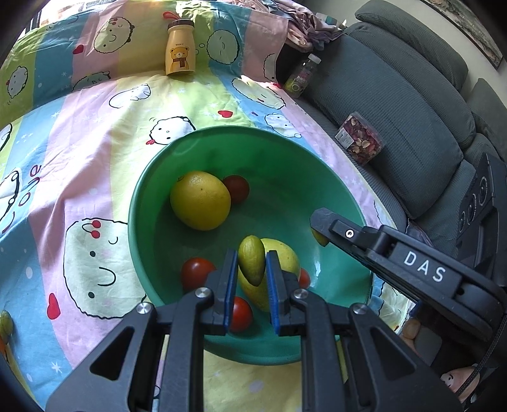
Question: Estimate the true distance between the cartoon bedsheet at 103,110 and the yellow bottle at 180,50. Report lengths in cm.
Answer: 20.1 cm

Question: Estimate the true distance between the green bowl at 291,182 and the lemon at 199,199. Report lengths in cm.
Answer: 11.5 cm

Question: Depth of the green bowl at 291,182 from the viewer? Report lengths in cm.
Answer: 22.5 cm

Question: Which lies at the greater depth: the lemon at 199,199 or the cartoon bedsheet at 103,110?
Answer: the cartoon bedsheet

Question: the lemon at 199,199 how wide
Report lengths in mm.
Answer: 55 mm

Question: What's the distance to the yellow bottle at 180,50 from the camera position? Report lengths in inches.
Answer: 11.0 in

